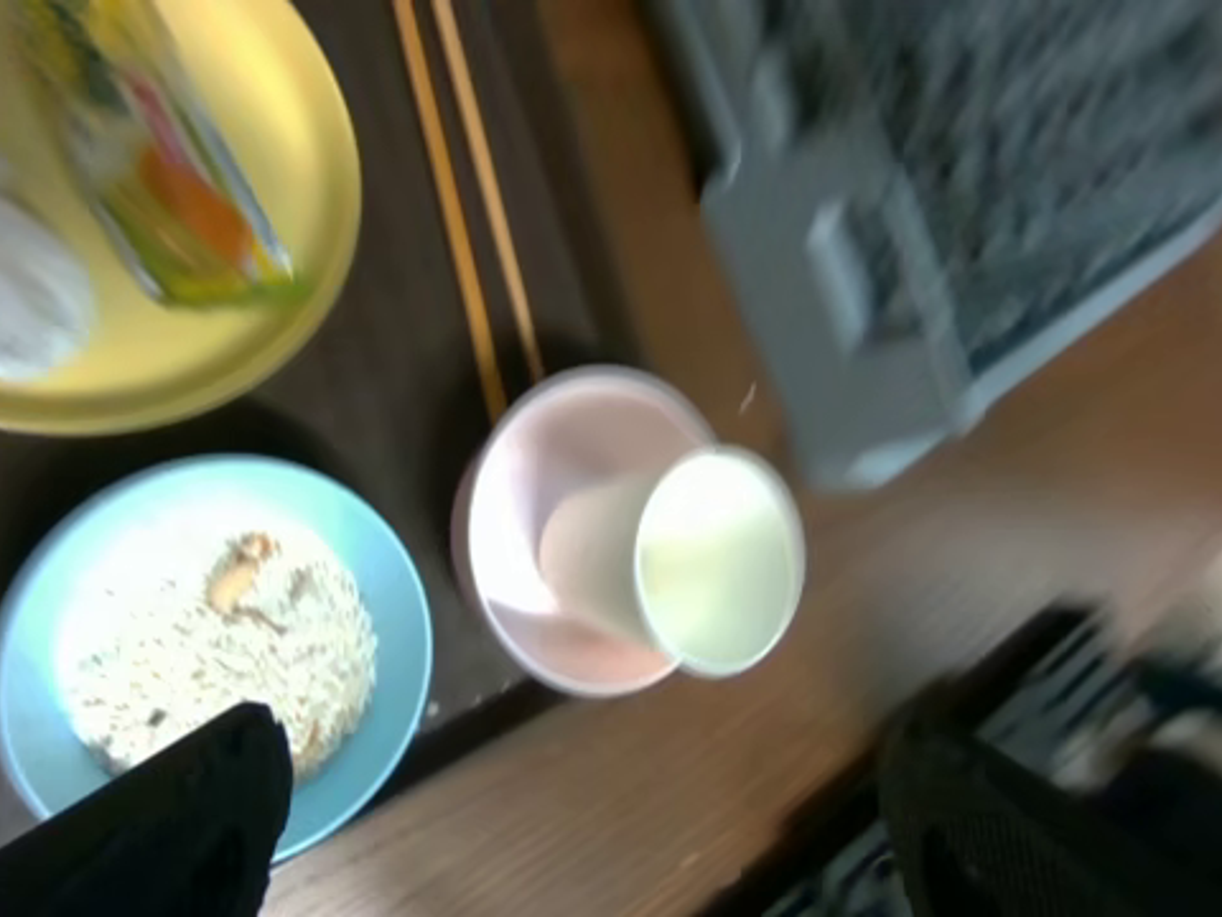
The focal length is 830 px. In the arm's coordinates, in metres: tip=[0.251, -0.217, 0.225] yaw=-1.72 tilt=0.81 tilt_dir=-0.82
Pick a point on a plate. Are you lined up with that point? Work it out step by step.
Plate: pixel (166, 360)
Where the gripper would land if lowered straight down: (223, 639)
Error right in the image ≈ -0.023 m
Error up in the image ≈ 0.093 m
Image right, in the arm's axes = (cos(yaw), sin(yaw)) = (cos(-1.72), sin(-1.72)) = (-0.149, -0.989)
Image up, in the arm's axes = (-sin(yaw), cos(yaw)) = (0.989, -0.149)
Move = error right × image right + error up × image up = -0.023 × (-0.149, -0.989) + 0.093 × (0.989, -0.149) = (0.095, 0.009) m
Target = tip + move = (0.251, -0.217) + (0.095, 0.009) = (0.346, -0.208) m
Distance to move = √(0.095² + 0.009²) = 0.095 m
Lined up (within 0.02 m)? 0.095 ≥ 0.02, so no
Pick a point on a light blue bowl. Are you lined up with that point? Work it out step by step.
Light blue bowl: pixel (54, 773)
Where the gripper would land if lowered straight down: (223, 639)
Error right in the image ≈ -0.044 m
Error up in the image ≈ -0.035 m
Image right, in the arm's axes = (cos(yaw), sin(yaw)) = (cos(-1.72), sin(-1.72)) = (-0.149, -0.989)
Image up, in the arm's axes = (-sin(yaw), cos(yaw)) = (0.989, -0.149)
Move = error right × image right + error up × image up = -0.044 × (-0.149, -0.989) + (-0.035) × (0.989, -0.149) = (-0.028, 0.049) m
Target = tip + move = (0.251, -0.217) + (-0.028, 0.049) = (0.223, -0.168) m
Distance to move = √((-0.028)² + 0.049²) = 0.056 m
Lined up (within 0.02 m)? 0.056 ≥ 0.02, so no
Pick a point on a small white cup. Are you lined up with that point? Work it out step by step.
Small white cup: pixel (670, 548)
Where the gripper would land if lowered straight down: (223, 639)
Error right in the image ≈ 0.171 m
Error up in the image ≈ 0.035 m
Image right, in the arm's axes = (cos(yaw), sin(yaw)) = (cos(-1.72), sin(-1.72)) = (-0.149, -0.989)
Image up, in the arm's axes = (-sin(yaw), cos(yaw)) = (0.989, -0.149)
Move = error right × image right + error up × image up = 0.171 × (-0.149, -0.989) + 0.035 × (0.989, -0.149) = (0.009, -0.174) m
Target = tip + move = (0.251, -0.217) + (0.009, -0.174) = (0.260, -0.391) m
Distance to move = √(0.009² + (-0.174)²) = 0.174 m
Lined up (within 0.02 m)? 0.174 ≥ 0.02, so no
